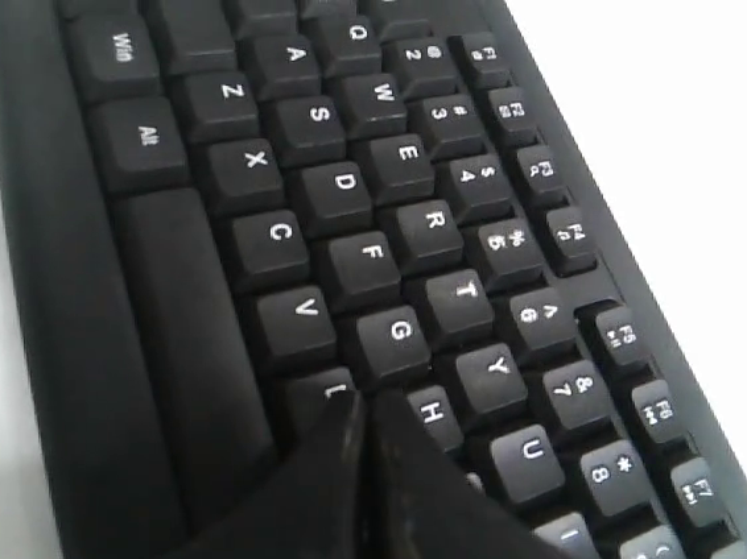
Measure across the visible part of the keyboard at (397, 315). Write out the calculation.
Actual size ≈ 14.9 cm
Endpoints: (21, 315), (660, 315)
Size in the image = 660 - 21 = 639 px
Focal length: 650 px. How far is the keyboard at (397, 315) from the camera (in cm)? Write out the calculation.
Distance from the camera = focal length * actual size / size in the image = 650 * 14.9 / 639 = 15.2 cm
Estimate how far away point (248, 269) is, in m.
0.14
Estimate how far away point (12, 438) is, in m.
0.13
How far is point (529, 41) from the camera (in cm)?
22.9
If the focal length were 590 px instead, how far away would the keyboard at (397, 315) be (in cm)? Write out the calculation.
Distance from the camera = focal length * actual size / size in the image = 590 * 14.9 / 639 = 13.8 cm
